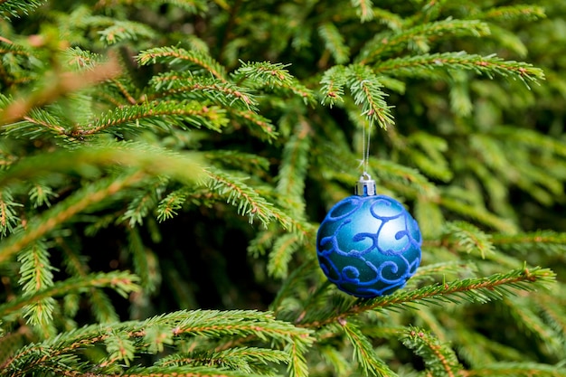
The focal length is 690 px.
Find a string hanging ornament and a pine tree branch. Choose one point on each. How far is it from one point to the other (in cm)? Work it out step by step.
String hanging ornament: at (369, 240), depth: about 41.9 cm
Pine tree branch: at (449, 293), depth: about 42.5 cm
Difference across the image: about 6.0 cm
Depth difference = 42.5 - 41.9 = 0.6 cm
Distance = sqrt(difference across the image^2 + depth difference^2) = sqrt(6.0^2 + 0.6^2) = 6.0 cm
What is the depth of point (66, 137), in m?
0.405
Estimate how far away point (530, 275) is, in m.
0.407
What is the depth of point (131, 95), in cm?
48.0
